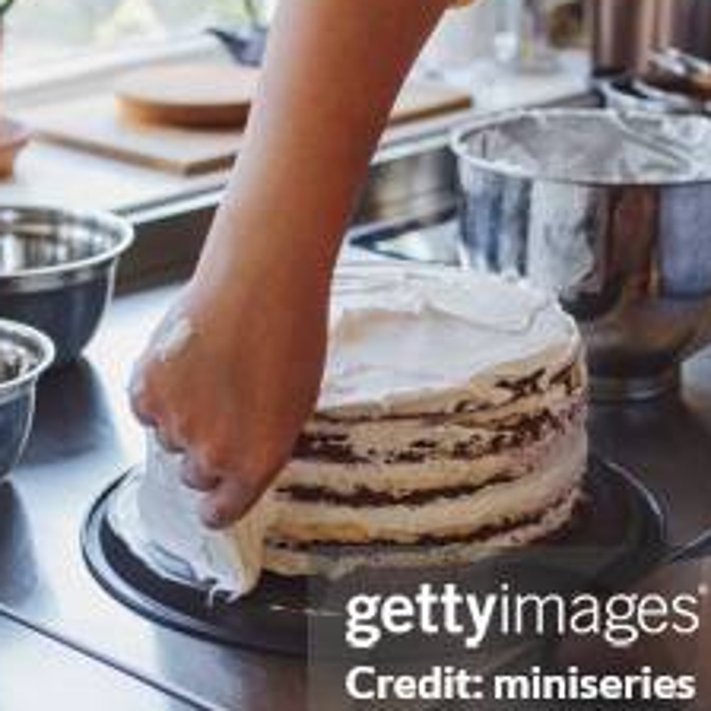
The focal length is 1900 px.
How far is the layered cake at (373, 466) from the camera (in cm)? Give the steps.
Edge pixels: (146, 435), (589, 435)
Physical span ≈ 23.4 cm
Span in pixels = 589 - 146 = 443 px
Distance = focal length · physical span / span in pixels = 1900 · 23.4 / 443 = 100.4 cm
